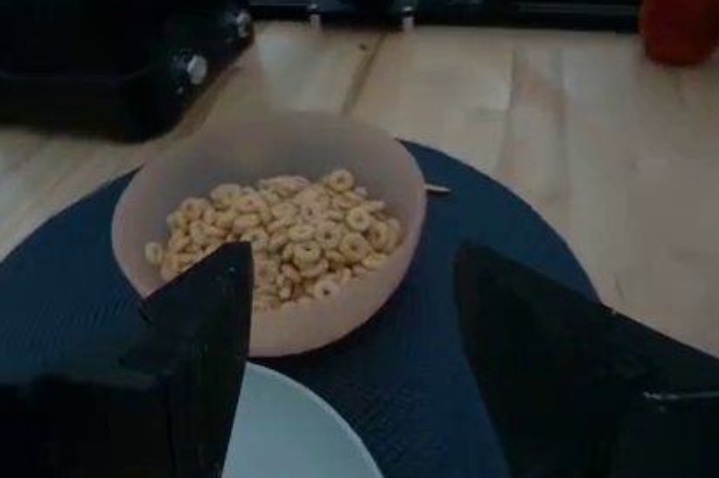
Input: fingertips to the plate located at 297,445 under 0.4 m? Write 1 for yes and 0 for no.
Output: 1
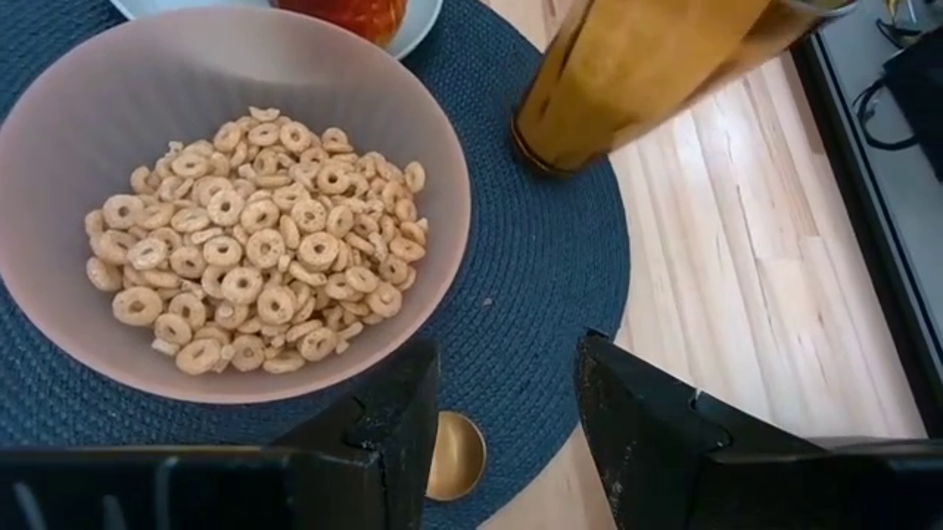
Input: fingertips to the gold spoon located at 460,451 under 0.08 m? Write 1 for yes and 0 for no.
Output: 0
